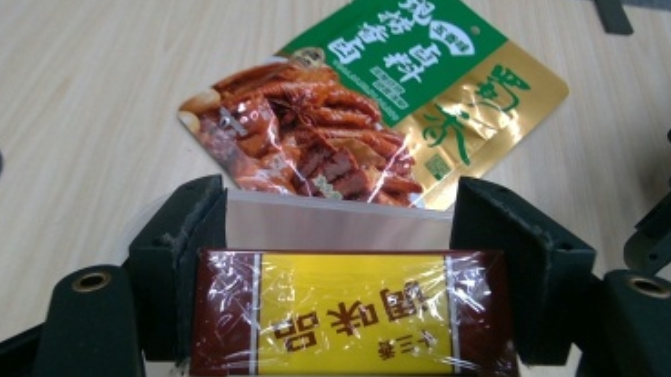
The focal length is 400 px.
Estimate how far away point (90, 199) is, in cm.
22.7
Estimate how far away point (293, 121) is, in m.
0.247
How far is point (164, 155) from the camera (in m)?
0.243
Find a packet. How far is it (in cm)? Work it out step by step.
Position in the image: (304, 312)
Edge pixels: (195, 313), (510, 316)
Apparent span = sqrt((510 - 195)**2 + (316 - 313)**2) = 315 px
Real span ~ 5.9 cm
Distance from the camera = focal length * real span / apparent span = 400 * 5.9 / 315 = 7.5 cm
